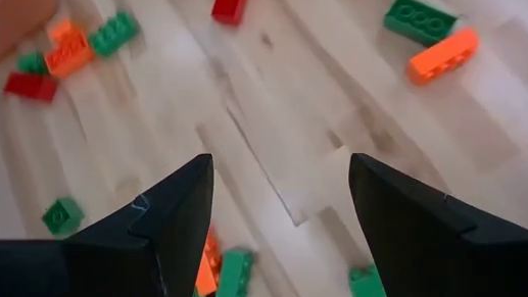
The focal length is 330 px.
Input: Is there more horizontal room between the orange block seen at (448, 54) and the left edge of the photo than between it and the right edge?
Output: yes
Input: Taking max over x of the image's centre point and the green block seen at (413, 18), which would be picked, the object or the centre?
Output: the object
